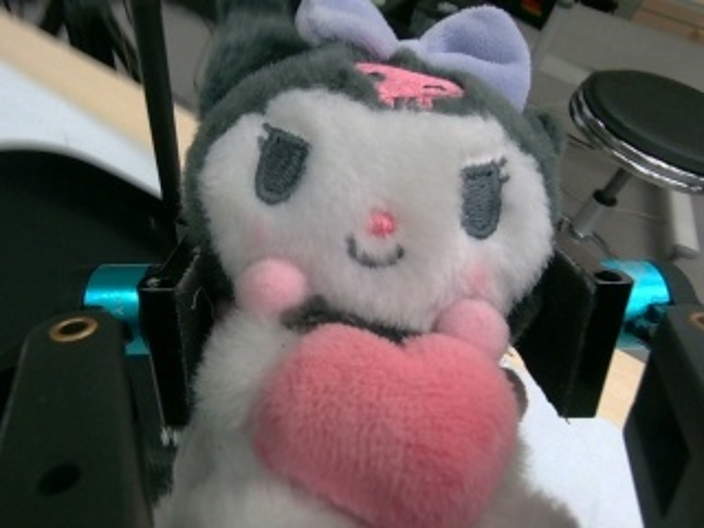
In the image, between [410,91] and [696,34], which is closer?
[410,91]

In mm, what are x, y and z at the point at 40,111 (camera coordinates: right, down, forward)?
(-246, -121, 361)

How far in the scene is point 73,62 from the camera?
436 mm

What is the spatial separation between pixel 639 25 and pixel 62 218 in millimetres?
1831

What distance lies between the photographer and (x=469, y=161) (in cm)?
8.0

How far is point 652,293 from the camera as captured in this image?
0.089m

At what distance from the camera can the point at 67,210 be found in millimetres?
300

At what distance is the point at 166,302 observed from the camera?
0.079m

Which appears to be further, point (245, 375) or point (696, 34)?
point (696, 34)

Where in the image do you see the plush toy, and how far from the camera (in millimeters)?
(377, 273), 77 millimeters

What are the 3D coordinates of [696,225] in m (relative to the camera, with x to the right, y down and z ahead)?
(1.091, -0.122, 1.575)

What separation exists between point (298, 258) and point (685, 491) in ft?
0.201

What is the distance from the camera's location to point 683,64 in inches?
62.67

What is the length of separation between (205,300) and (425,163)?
0.155 feet

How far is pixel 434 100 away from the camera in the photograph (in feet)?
0.269

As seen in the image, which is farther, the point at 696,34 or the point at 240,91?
the point at 696,34

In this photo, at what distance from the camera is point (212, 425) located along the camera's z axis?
0.233 ft

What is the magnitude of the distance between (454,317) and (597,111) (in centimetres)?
83.2
